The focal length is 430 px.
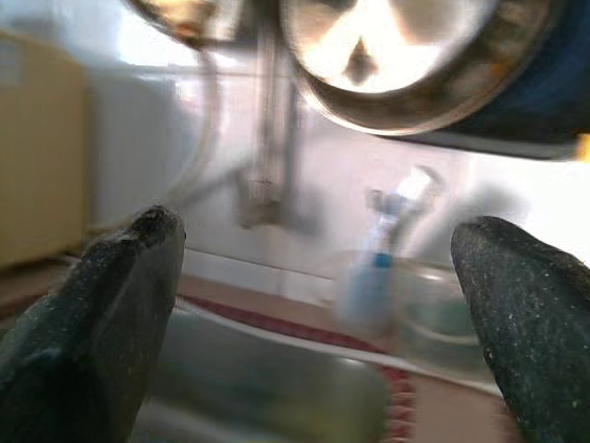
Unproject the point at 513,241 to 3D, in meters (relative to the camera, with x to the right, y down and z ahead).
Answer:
(0.042, 0.004, 0.084)

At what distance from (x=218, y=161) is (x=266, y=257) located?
0.138 metres

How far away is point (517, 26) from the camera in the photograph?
0.348 m

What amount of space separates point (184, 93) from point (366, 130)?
0.254 m

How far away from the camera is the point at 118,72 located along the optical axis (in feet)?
1.908

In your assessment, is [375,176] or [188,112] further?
[188,112]

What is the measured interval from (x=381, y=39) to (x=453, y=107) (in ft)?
0.301

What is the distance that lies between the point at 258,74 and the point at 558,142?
0.327 m

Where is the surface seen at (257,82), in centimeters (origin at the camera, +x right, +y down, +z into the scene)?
(-4.6, -17.1, 51.0)

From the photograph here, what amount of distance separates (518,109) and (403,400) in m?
0.275

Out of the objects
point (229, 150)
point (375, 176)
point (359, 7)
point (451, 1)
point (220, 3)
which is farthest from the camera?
point (229, 150)

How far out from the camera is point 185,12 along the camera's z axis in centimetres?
31.2

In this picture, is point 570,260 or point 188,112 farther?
point 188,112

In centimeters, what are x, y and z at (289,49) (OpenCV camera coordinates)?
(-0.7, -18.6, 45.1)

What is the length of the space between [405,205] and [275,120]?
0.190m

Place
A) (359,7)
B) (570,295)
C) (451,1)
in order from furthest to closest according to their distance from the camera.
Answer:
1. (359,7)
2. (451,1)
3. (570,295)

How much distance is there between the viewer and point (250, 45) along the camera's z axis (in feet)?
1.662

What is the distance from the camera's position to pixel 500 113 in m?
0.391

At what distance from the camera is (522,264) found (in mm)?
76

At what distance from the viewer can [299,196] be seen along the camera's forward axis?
51.4cm

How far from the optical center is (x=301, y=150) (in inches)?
19.87

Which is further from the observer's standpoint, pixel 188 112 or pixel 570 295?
pixel 188 112

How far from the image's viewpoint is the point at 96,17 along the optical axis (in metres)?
0.584
